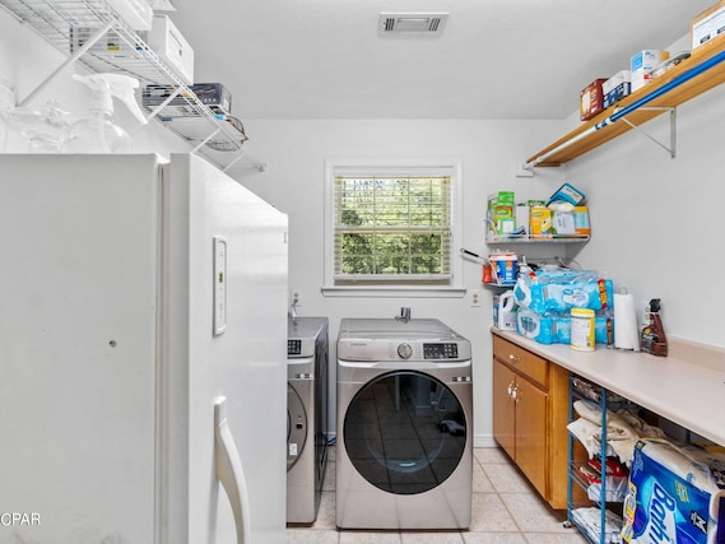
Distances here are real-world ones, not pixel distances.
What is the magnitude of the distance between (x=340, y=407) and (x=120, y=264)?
1547 mm

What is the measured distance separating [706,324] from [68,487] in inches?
94.7

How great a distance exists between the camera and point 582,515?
6.36 ft

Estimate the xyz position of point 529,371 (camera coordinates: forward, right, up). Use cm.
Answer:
(227, 96, -57)

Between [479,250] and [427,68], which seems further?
[479,250]

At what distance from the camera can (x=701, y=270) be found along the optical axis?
6.13ft

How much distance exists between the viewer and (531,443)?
2.24 m

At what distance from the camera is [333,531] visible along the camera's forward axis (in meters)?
2.01

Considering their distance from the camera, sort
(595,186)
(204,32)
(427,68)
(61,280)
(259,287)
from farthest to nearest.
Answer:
(595,186) → (427,68) → (204,32) → (259,287) → (61,280)

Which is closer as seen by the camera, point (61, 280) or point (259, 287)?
point (61, 280)

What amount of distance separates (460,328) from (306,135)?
187 centimetres

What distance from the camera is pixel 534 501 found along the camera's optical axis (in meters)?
2.25

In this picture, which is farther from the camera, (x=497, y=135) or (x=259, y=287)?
(x=497, y=135)

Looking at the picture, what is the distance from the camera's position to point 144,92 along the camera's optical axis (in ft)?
5.46

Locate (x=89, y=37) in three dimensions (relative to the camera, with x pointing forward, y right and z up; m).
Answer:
(1.22, -0.86, 0.74)

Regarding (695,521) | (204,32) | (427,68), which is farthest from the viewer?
(427,68)

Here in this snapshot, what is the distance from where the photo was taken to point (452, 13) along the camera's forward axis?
5.77 ft

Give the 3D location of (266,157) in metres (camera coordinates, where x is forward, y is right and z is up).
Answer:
(2.97, -0.73, 0.87)

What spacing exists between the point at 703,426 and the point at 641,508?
55 cm

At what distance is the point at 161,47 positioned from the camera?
1.32m

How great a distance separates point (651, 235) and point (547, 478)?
1.44m

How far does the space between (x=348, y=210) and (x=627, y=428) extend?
7.09ft

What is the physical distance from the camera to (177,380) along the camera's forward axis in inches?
24.1
